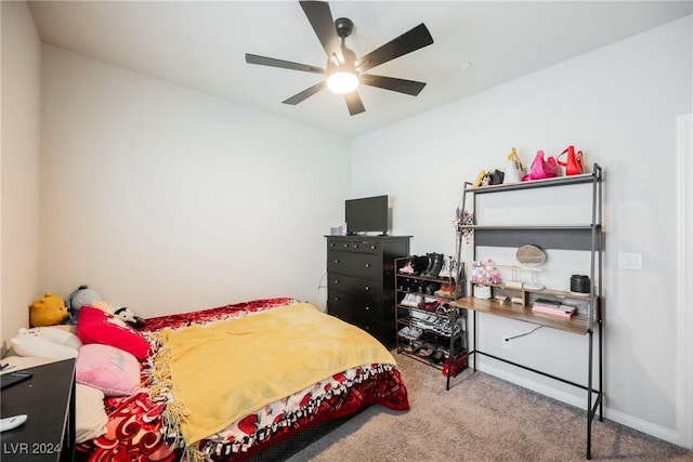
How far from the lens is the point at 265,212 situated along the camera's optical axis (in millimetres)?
3426

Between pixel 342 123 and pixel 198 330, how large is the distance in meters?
2.85

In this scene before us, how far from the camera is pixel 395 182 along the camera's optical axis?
3.63 metres

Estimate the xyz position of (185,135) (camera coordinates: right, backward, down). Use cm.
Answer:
(-161, -282, -95)

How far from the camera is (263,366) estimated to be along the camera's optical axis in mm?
1665

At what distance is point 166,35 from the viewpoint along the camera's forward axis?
204 centimetres

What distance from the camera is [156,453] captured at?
1236mm

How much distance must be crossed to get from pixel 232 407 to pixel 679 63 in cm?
344

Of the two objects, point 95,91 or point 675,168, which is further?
point 95,91

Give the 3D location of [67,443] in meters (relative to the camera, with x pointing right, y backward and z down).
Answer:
(-1.00, -1.01, 0.76)

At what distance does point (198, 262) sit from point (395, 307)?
85.8 inches

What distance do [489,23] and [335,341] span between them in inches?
95.7

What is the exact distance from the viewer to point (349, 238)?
3525mm

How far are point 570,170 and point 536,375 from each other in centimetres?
175

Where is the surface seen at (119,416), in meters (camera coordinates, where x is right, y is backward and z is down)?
(-1.02, -1.27, 0.83)

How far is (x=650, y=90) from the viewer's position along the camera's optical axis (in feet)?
6.39

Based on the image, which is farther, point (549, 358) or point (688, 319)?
point (549, 358)

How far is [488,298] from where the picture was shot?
265 centimetres

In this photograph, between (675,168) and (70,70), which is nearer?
(675,168)

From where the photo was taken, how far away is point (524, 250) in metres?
2.44

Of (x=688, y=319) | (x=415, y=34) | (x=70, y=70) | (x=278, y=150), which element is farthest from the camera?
(x=278, y=150)

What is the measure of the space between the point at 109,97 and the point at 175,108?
0.50 meters

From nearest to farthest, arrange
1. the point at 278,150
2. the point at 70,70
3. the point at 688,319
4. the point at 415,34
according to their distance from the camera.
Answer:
the point at 415,34, the point at 688,319, the point at 70,70, the point at 278,150
